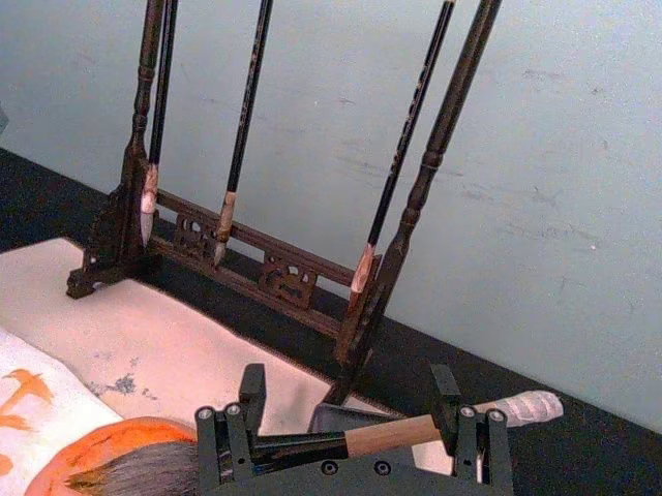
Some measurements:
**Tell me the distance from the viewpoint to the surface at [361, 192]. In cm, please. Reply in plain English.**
The camera is 46.3 cm from the surface at [361, 192].

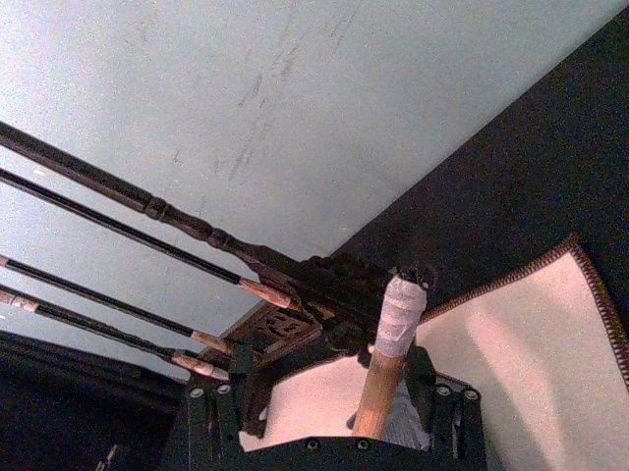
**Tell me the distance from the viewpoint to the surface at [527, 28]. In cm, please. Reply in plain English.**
The camera is 27.2 cm from the surface at [527, 28].

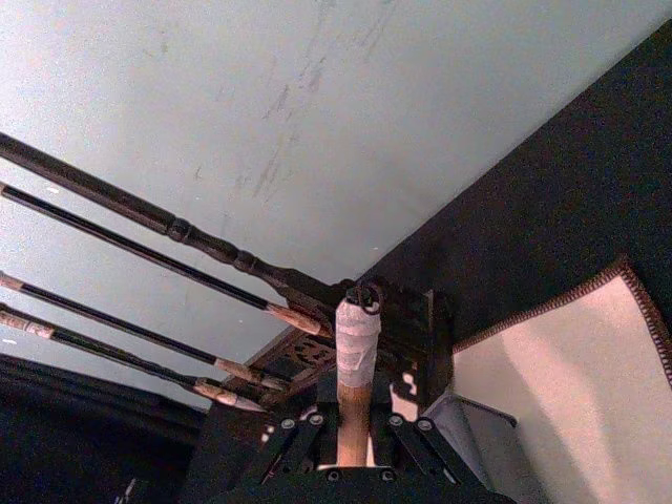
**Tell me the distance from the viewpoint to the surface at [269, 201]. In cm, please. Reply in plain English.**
The camera is 43.8 cm from the surface at [269, 201].

